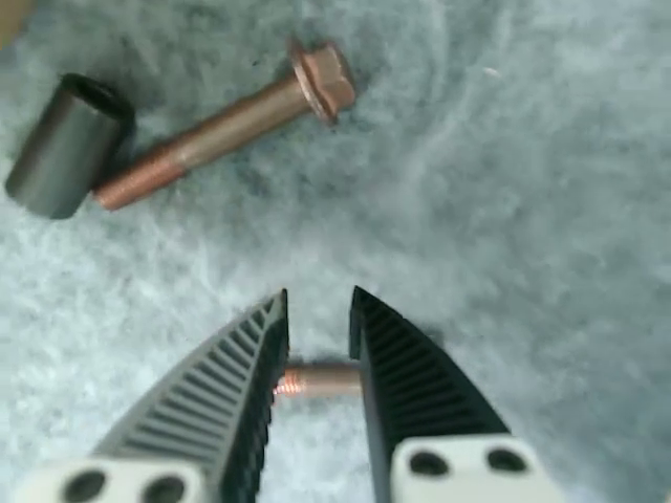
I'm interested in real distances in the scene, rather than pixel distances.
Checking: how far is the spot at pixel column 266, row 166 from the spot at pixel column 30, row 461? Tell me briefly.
Straight line: 154 mm.
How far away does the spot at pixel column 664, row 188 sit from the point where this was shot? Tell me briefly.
That's 126 mm.
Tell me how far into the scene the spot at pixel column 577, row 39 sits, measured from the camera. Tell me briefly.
Roughly 110 mm from the viewpoint.
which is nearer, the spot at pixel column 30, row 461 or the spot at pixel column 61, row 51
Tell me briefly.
That would be the spot at pixel column 61, row 51.
